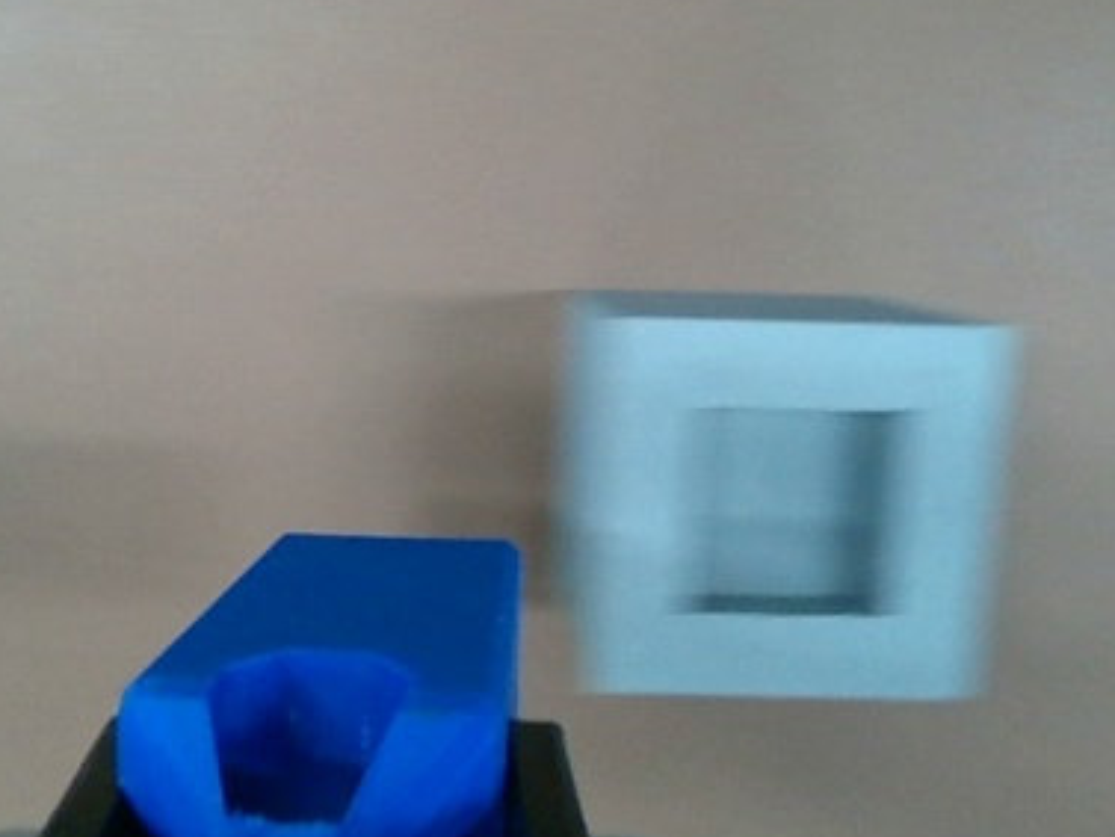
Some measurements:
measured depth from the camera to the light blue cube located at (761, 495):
26.8 cm
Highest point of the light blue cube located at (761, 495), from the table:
7.7 cm
